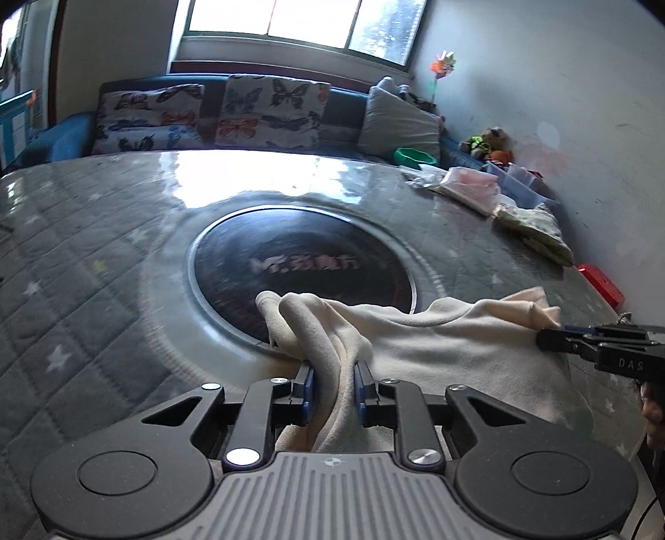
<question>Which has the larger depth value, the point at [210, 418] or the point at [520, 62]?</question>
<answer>point at [520, 62]</answer>
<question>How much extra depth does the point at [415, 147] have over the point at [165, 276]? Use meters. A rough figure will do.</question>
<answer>1.7</answer>
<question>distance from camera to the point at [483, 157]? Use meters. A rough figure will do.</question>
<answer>1.8</answer>
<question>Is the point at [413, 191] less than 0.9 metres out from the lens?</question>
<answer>Yes</answer>
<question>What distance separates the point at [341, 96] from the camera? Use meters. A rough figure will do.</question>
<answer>1.8</answer>
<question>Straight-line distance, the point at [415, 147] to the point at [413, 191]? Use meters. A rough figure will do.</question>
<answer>1.5</answer>
